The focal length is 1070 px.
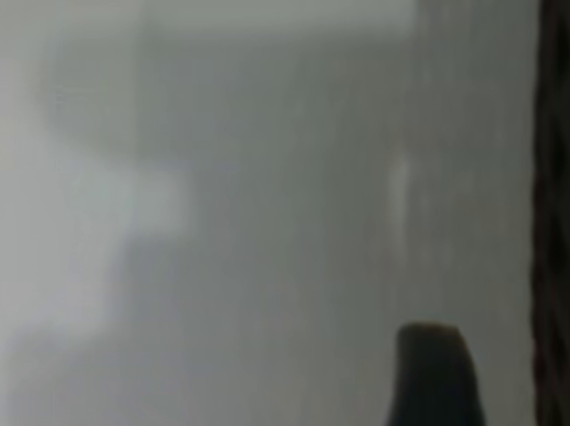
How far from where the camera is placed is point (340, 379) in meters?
0.260

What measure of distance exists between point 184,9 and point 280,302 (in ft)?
0.246

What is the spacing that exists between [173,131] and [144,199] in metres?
0.018

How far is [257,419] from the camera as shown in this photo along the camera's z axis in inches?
10.21

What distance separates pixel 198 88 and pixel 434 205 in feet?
0.211

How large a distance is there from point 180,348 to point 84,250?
0.108 ft

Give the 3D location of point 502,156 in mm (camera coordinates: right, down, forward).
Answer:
(53, -14, 262)

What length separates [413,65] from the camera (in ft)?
0.853

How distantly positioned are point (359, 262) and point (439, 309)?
0.023 meters

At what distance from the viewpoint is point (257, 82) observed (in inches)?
10.17

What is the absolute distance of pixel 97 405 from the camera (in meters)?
0.259

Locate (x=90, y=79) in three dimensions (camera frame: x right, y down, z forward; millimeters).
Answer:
(-47, -32, 257)

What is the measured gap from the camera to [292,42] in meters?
0.259

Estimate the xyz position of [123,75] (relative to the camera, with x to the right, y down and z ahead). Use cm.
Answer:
(-3.9, -3.3, 25.7)

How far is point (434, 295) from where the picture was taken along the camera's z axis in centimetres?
26.2

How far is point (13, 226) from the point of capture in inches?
10.10

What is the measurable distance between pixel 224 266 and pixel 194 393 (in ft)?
0.102

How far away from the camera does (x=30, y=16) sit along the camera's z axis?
256mm
